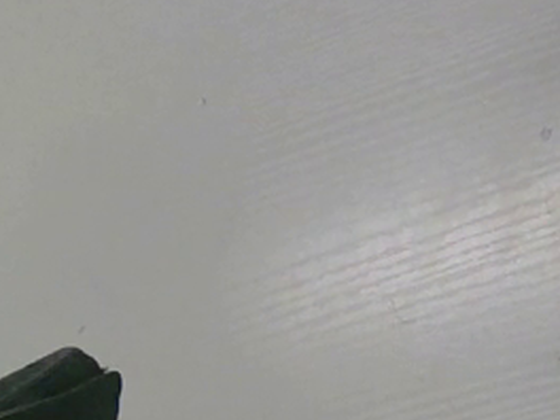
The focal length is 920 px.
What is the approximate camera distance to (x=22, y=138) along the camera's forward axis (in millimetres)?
441

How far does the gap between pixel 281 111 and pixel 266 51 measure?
0.083ft

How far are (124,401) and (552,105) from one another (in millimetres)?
223

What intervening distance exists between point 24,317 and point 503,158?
0.777ft

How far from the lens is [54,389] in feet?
0.409

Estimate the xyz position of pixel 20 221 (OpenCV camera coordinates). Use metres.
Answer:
(-0.118, 0.006, 0.439)

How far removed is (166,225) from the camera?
399mm

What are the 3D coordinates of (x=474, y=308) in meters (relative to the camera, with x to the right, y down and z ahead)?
(0.072, 0.036, 0.330)

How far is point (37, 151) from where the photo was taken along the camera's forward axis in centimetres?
43.6

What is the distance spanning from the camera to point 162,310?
1.307 feet

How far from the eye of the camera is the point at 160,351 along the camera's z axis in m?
0.399

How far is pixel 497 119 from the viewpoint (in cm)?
32.8

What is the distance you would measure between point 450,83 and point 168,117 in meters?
0.126

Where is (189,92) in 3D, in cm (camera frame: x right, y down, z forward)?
(-3.6, -4.9, 39.5)

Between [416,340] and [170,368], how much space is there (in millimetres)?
113

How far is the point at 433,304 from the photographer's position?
0.338m

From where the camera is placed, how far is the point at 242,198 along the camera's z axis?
0.381m
